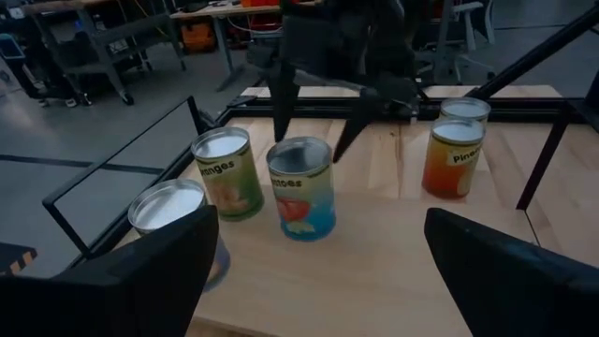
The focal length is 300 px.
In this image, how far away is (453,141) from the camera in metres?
0.39

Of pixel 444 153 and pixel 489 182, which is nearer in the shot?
pixel 444 153

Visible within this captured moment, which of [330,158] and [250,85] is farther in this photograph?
[250,85]

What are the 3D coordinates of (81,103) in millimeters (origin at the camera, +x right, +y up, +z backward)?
(-2689, 833, -3668)

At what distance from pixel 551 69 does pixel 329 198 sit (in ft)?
11.48

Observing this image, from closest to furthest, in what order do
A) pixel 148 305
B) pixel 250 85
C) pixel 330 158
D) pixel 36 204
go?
1. pixel 148 305
2. pixel 330 158
3. pixel 36 204
4. pixel 250 85

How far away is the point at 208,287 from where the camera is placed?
12.16 inches

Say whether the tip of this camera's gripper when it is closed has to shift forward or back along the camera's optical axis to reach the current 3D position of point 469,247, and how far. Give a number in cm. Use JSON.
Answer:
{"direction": "back", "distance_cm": 2.5}

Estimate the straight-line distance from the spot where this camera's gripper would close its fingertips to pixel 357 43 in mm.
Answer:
211

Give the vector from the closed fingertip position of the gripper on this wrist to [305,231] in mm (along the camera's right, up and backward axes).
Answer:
(-6, -49, -234)

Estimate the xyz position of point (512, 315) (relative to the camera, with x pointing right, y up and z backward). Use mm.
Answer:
(50, -34, -71)

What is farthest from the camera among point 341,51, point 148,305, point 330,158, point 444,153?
point 444,153

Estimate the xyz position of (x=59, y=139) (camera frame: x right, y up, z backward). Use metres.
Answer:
(-2.343, 0.305, -2.898)

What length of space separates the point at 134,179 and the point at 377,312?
2379mm

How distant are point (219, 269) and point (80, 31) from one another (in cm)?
430.7

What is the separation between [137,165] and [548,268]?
2.71 metres

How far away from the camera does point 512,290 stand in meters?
0.07

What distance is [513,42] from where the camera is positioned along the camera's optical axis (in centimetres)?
343.2

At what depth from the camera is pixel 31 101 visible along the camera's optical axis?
392.1 cm

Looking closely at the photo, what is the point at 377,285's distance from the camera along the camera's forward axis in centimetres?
29.7

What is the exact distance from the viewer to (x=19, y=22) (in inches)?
130.01

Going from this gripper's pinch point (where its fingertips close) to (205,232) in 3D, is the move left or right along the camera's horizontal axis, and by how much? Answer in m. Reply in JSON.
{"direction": "left", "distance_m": 0.040}

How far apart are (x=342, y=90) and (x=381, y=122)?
176 millimetres

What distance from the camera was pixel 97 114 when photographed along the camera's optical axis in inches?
130.64

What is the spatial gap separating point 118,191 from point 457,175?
2309 millimetres

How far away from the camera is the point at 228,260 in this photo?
32.9cm

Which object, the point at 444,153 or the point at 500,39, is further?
the point at 500,39
